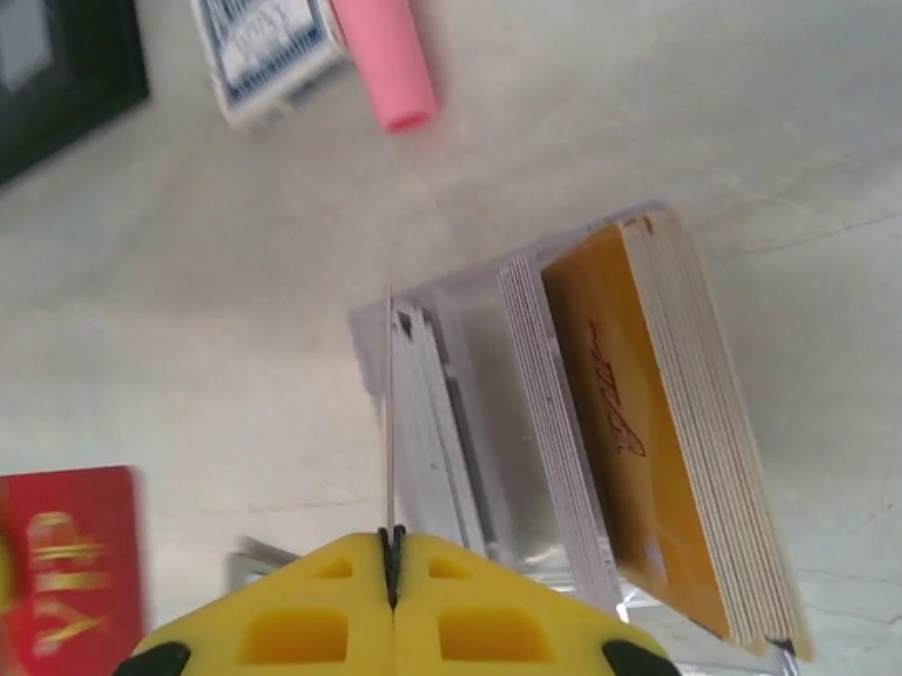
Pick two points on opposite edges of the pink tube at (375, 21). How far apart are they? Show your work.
Actual size ≈ 2.4 cm
Opposite edges: (343, 32), (409, 10)
Size in pixels = √((409 - 343)² + (32 - 10)²) = 70 px
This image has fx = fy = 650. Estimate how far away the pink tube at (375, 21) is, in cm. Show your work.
Depth = focal length · actual size / size in pixels = 650 · 2.4 / 70 = 22.3 cm
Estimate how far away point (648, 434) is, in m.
0.139
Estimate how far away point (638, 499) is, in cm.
15.2
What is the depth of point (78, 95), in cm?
30.7
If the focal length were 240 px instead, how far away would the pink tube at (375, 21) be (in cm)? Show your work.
Depth = focal length · actual size / size in pixels = 240 · 2.4 / 70 = 8.2 cm
